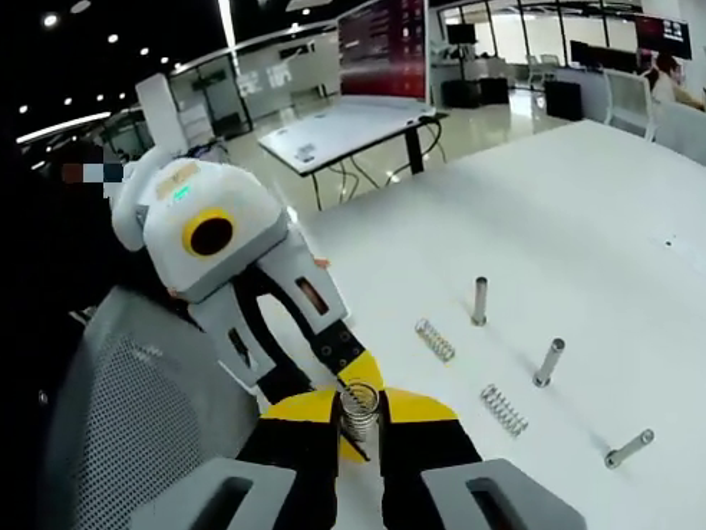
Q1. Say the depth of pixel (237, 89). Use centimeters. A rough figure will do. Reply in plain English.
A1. The camera sees pixel (237, 89) at a depth of 477cm.

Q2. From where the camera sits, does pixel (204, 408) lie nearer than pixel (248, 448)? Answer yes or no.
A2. No

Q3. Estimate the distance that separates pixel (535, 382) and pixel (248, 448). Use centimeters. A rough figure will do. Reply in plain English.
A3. Going straight from pixel (535, 382) to pixel (248, 448) covers 25cm.

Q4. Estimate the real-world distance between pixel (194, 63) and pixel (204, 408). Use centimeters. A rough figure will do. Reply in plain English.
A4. The segment joining pixel (194, 63) and pixel (204, 408) has a length of 625cm.

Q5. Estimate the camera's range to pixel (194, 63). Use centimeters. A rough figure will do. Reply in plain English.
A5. Pixel (194, 63) sits 422cm from the camera.

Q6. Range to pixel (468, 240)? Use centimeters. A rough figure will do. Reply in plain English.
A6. Pixel (468, 240) lies at roughly 41cm from the camera.

